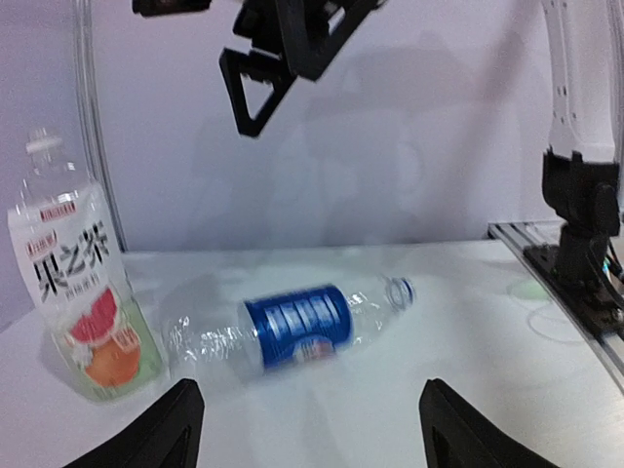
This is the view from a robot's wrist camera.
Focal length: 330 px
In the wrist view, the vertical jog that puts the tool tip in line with the white cap seen at (42, 138) is 7cm up.
The separation between the fingertips and the blue label seen at (302, 326) measures 14cm.
To be level with the bottle seen at (68, 255), the gripper must still advance 10cm.
The lateral move that lines the hand up with the white cap seen at (42, 138) is 19cm to the left.
To center on the bottle seen at (68, 255), the arm must translate left.
